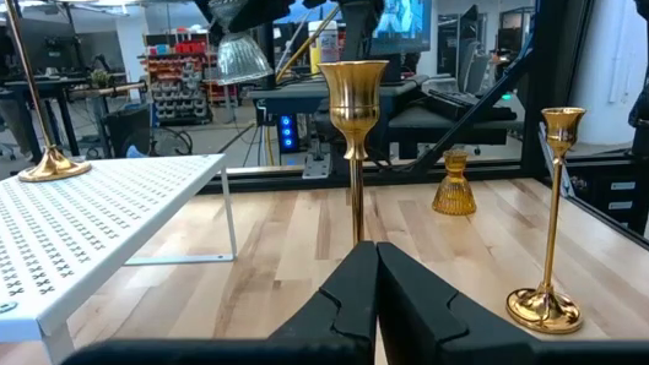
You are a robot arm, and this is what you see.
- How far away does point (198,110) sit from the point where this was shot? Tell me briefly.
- Approximately 4108 millimetres.
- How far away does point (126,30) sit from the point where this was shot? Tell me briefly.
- Approximately 3907 millimetres.
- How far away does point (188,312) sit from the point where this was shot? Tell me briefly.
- Approximately 437 millimetres.
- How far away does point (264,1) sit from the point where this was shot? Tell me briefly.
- Approximately 479 millimetres.
